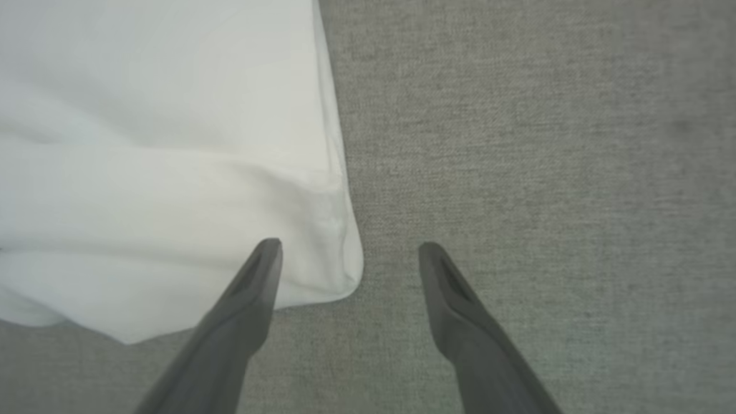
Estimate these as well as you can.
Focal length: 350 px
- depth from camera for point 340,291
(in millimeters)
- 121 mm
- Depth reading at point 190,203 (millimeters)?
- 125 mm
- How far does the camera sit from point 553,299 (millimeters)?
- 112 mm
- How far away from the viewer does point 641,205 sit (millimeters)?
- 112 mm
